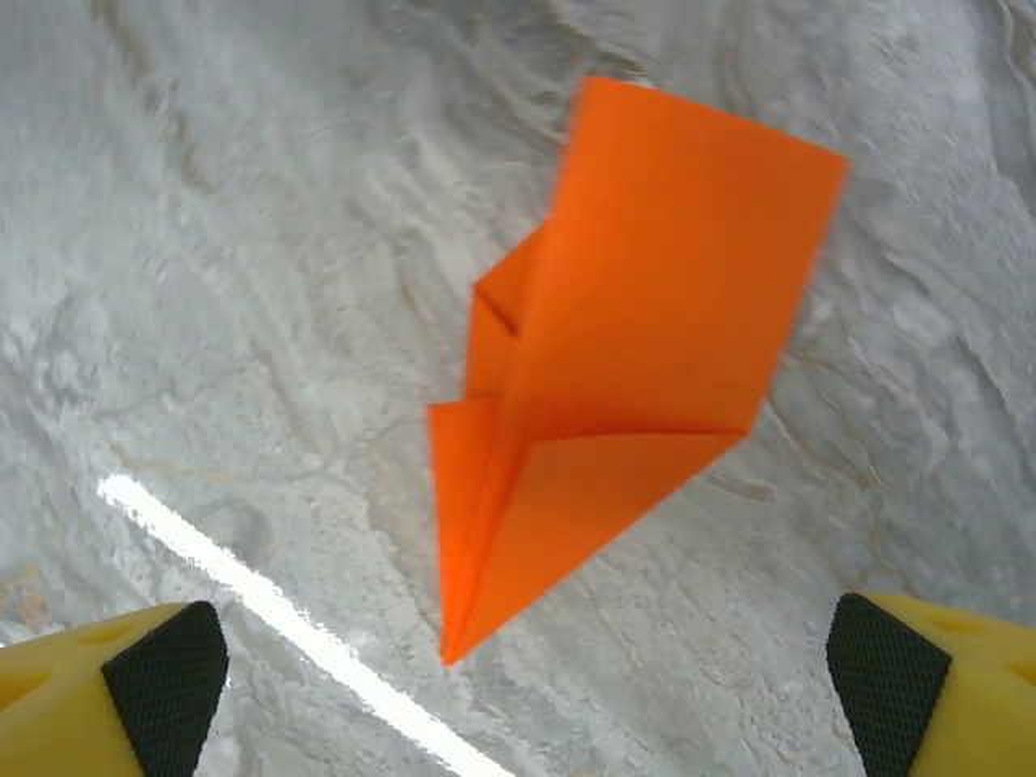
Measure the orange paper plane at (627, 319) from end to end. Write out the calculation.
Actual size ≈ 16.7 cm
Endpoints: (518, 610), (707, 107)
Apparent size = √((707 - 518)² + (610 - 107)²) = 537 px
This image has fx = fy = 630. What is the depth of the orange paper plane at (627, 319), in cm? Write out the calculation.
Distance = focal length × actual size / apparent size = 630 × 16.7 / 537 = 19.6 cm
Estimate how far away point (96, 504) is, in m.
0.220
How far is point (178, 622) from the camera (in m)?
0.084
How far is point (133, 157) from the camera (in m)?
0.233
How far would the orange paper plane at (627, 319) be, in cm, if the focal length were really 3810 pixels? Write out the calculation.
Distance = focal length × actual size / apparent size = 3810 × 16.7 / 537 = 118.5 cm
